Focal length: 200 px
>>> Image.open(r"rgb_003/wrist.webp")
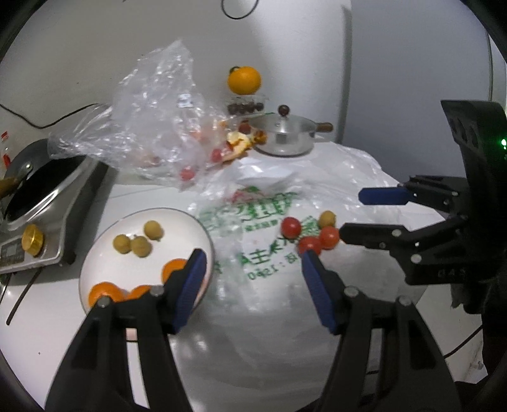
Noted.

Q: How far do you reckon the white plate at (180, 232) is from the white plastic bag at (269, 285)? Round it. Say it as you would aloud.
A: thirteen centimetres
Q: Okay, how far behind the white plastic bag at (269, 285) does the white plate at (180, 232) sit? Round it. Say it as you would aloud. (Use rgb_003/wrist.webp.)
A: four centimetres
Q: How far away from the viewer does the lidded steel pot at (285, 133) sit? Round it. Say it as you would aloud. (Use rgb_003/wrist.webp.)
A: thirty-eight centimetres
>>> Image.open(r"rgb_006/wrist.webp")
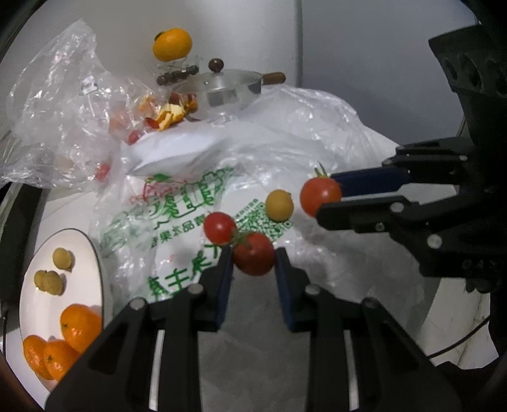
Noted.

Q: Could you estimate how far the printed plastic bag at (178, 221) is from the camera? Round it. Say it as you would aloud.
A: eighteen centimetres
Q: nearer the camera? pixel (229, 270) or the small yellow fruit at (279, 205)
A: pixel (229, 270)
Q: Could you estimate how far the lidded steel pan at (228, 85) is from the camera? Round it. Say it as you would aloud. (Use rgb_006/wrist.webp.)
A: twenty-nine centimetres
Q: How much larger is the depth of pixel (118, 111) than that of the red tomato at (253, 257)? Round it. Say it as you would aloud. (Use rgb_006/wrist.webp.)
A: eleven centimetres
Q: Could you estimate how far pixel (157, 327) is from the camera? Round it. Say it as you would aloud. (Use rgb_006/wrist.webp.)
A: six centimetres
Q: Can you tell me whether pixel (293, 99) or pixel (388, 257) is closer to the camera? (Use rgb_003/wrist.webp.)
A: pixel (388, 257)
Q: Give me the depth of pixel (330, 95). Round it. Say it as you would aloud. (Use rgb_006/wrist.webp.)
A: sixteen centimetres
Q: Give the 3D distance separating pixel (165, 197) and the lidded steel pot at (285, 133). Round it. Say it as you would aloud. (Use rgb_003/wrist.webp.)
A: twenty-seven centimetres
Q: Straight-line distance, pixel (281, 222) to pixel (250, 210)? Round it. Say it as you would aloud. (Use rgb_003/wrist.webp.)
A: six centimetres
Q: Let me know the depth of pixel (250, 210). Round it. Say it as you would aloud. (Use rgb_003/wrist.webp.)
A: twenty-nine centimetres
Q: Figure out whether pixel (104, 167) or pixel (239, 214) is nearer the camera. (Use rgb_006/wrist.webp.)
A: pixel (239, 214)
